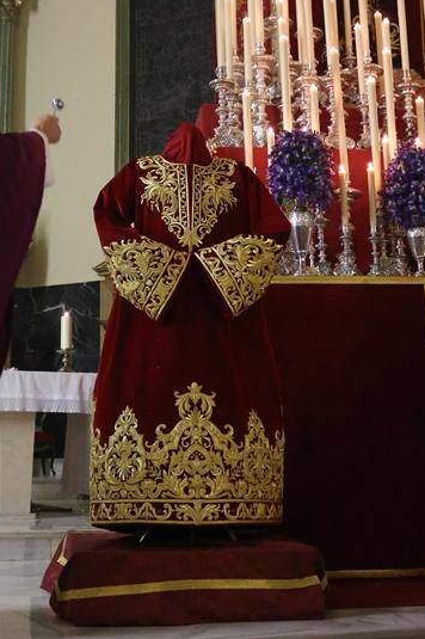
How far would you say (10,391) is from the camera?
5338 mm

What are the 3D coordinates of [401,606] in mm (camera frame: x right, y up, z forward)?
(622, -942, 3439)

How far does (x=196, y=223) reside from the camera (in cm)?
343

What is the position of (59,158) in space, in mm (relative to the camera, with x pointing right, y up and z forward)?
(-1580, 1660, 10250)

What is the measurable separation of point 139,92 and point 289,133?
6.40 metres

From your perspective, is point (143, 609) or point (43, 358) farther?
point (43, 358)

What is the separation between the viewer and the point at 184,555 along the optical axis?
3.15 metres

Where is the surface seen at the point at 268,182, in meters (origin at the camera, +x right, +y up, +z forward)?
(0.22, 0.55, 4.06)

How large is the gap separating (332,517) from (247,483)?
1.71 feet

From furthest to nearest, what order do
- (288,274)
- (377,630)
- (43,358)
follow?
(43,358) → (288,274) → (377,630)

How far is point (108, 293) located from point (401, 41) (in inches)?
206

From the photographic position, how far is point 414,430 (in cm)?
373

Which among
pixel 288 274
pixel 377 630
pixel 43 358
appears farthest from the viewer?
pixel 43 358

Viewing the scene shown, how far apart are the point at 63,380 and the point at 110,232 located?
7.79 ft

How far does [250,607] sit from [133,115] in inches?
297

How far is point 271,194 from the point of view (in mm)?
3890

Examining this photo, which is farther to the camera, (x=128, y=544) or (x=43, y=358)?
(x=43, y=358)

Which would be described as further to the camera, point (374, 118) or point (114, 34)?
point (114, 34)

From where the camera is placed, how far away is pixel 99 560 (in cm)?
311

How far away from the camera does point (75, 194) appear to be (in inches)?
399

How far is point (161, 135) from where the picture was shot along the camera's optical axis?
392 inches

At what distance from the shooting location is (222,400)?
3.31 meters

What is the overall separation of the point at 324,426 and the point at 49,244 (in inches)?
268
